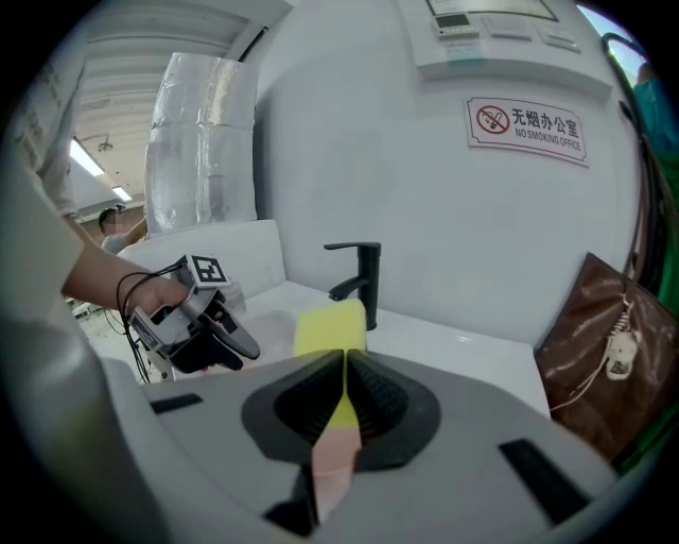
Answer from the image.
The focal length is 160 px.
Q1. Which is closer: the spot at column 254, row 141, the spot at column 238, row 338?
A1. the spot at column 238, row 338

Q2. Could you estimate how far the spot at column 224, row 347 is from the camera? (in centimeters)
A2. 20.2 cm

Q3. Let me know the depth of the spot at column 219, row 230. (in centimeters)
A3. 39.6 cm

